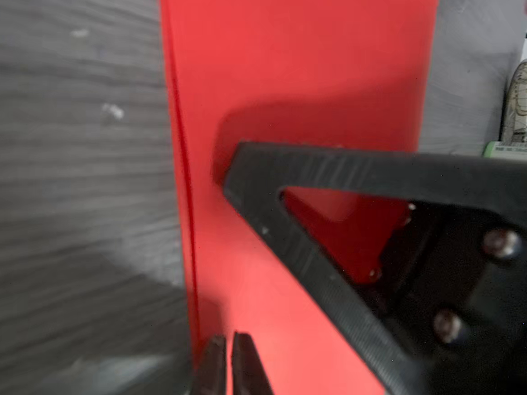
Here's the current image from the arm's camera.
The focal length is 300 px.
Hey, is the hand aimed at the red sheet at (299, 5) to within about 0.04 metres? Return a boolean. false
how far forward must the claw go to be level with the red sheet at (299, 5)
[m] 0.038 metres
